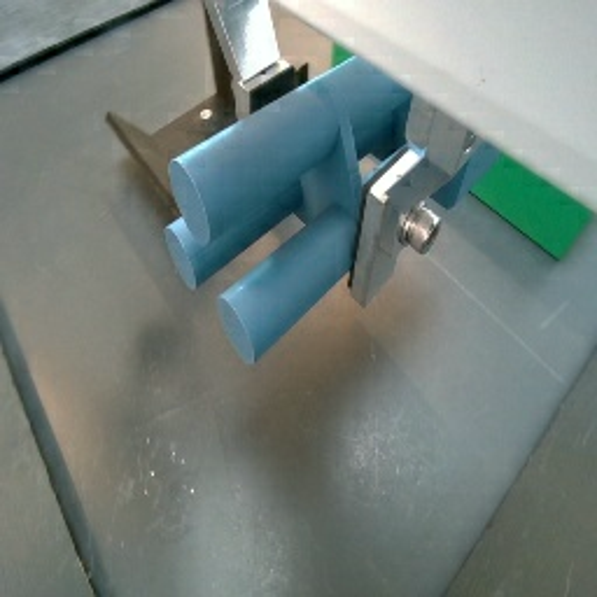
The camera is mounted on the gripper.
Estimate how far from the lens the spot at pixel (192, 24) is.

Roughly 41.4 cm from the viewpoint.

So which is further, the spot at pixel (31, 220) or the spot at pixel (418, 211)?

The spot at pixel (31, 220) is deeper.

Nearer to camera: the spot at pixel (357, 187), or the spot at pixel (61, 220)?

The spot at pixel (357, 187) is nearer the lens.

